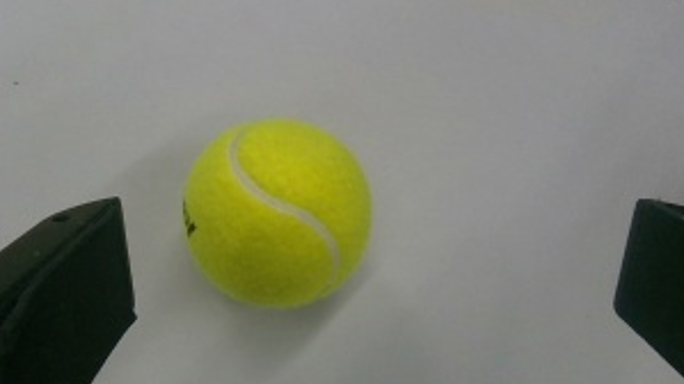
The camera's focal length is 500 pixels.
Give your best guess for how wide the tennis ball is. Roughly is fine.
6 cm

How far from the camera would you say the tennis ball is? Roughly is fine.
15 cm

